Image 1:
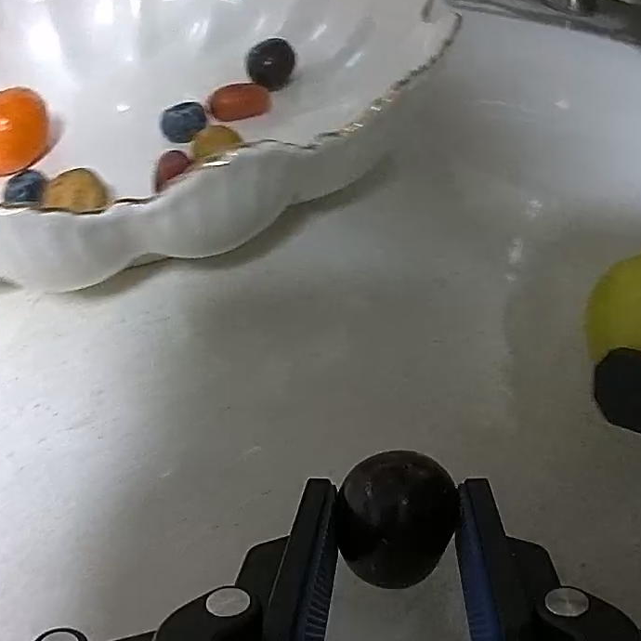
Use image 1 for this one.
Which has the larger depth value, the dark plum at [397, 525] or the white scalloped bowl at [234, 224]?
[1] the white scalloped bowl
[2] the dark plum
1
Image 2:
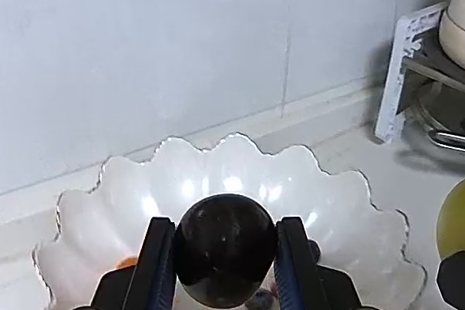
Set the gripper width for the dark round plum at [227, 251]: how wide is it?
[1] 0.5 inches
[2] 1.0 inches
2
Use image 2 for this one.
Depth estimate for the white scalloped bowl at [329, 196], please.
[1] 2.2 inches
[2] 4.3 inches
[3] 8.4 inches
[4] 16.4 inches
4
